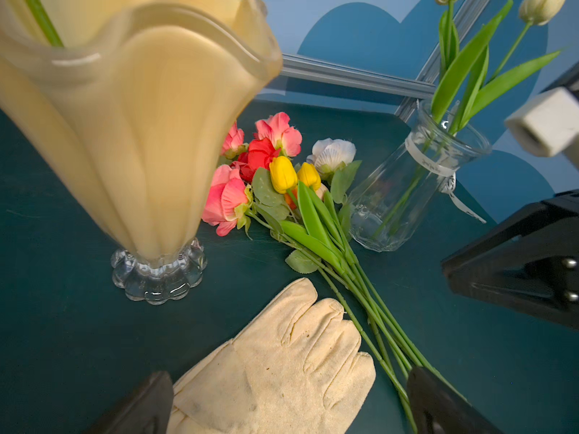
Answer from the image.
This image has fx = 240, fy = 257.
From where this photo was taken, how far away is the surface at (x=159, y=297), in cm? 22.9 cm
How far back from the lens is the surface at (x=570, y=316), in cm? 14.2 cm
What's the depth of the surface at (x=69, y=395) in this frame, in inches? 7.0 in
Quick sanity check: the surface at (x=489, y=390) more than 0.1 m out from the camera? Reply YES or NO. YES
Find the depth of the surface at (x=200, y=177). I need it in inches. 5.4 in
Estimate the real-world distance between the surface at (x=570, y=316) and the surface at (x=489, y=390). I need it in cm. 23.1 cm
